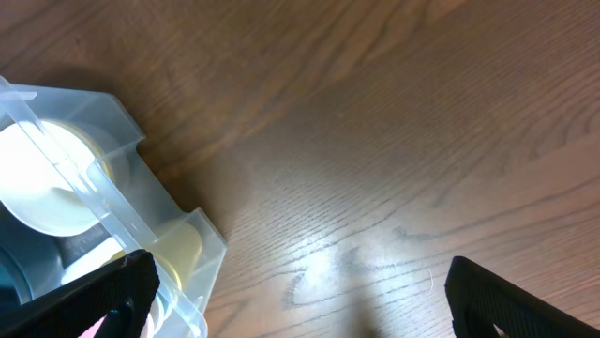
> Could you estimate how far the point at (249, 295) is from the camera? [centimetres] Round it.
40
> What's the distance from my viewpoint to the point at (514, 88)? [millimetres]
301
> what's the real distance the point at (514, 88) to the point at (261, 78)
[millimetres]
256
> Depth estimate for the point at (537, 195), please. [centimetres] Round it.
33
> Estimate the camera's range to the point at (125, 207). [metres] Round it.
0.25
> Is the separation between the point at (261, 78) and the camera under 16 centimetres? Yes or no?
No
